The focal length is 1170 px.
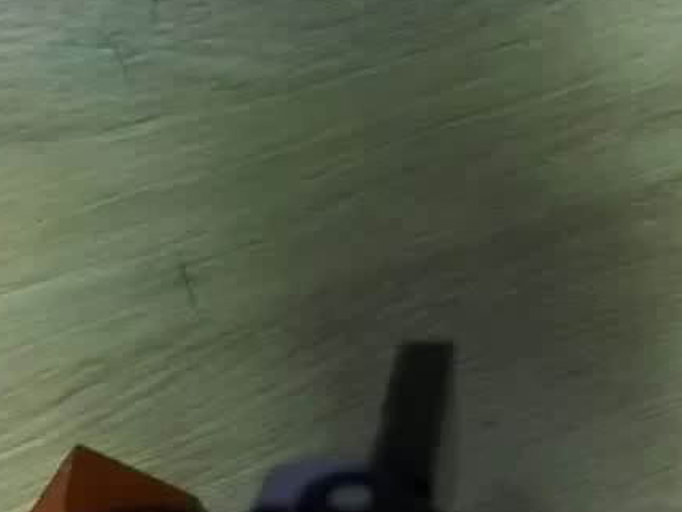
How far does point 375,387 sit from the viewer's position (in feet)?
1.15

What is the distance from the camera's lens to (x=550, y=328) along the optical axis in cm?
35.2

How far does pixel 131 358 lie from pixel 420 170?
0.316 ft

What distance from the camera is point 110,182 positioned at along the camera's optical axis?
32.3 centimetres

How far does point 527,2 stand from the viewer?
320mm

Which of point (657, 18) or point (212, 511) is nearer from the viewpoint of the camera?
point (657, 18)

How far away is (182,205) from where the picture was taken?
0.33 m

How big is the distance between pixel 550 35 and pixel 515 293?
0.252 feet

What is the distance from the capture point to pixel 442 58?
1.058 ft

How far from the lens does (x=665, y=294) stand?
0.35m

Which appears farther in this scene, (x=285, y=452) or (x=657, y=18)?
(x=285, y=452)

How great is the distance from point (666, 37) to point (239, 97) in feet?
0.40

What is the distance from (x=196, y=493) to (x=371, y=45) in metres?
0.14

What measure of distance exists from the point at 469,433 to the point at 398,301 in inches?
1.99

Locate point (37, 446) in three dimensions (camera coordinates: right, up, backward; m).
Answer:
(-0.083, -0.054, -0.343)

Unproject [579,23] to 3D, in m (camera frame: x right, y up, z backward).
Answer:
(0.067, 0.066, -0.323)

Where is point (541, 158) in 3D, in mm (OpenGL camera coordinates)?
(58, 28, -334)

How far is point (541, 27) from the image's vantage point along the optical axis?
12.69 inches

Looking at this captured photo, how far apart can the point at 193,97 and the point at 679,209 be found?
5.73 inches

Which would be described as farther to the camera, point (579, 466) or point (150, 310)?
point (579, 466)

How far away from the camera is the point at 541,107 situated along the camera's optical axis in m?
0.33
